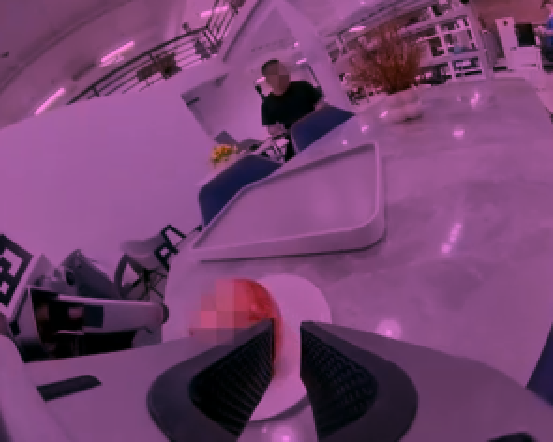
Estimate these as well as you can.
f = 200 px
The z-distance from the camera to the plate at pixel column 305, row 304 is 0.2 m.
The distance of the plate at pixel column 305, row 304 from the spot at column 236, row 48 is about 4.9 m.
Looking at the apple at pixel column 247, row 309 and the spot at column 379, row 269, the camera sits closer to the apple at pixel column 247, row 309.
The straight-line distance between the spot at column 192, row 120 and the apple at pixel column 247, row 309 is 3.3 m.
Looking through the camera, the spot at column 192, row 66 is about 3.5 m away.
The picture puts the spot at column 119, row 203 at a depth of 2.3 m.
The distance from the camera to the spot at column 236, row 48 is 3.4 m.
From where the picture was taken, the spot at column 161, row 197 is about 2.6 m away.
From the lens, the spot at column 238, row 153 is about 1.4 m away.
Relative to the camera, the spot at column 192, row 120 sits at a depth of 2.7 m.
